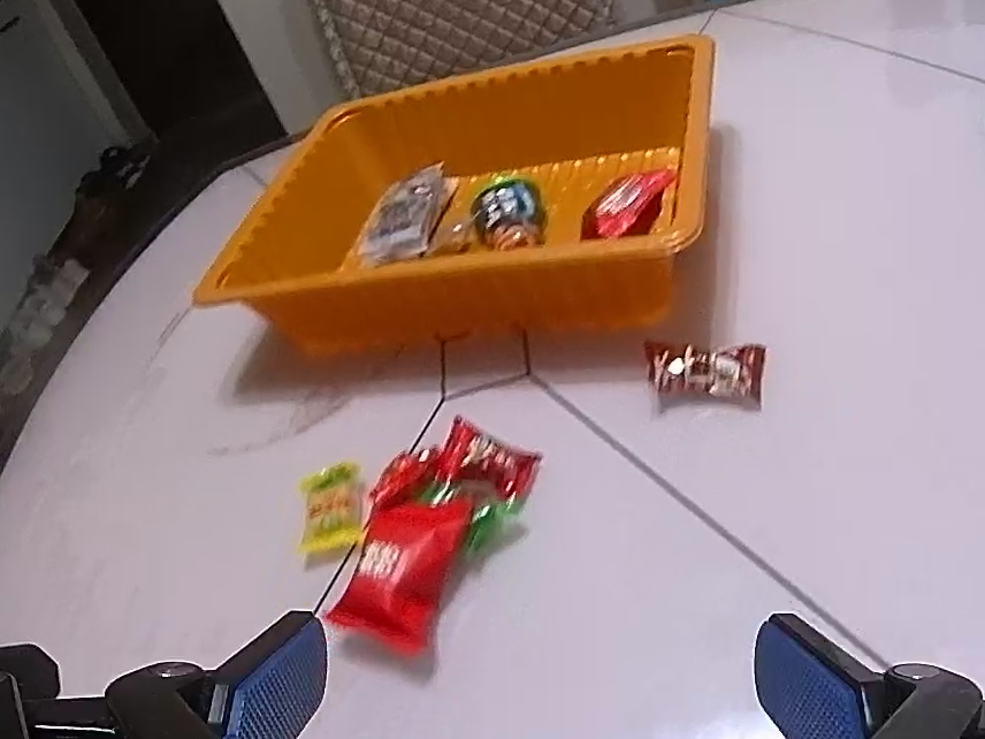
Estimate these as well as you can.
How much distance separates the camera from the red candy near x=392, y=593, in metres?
0.326 metres
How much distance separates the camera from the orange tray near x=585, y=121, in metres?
0.525 metres
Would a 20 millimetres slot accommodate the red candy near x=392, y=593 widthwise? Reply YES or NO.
NO
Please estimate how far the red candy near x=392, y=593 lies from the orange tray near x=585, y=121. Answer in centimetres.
33.7 centimetres
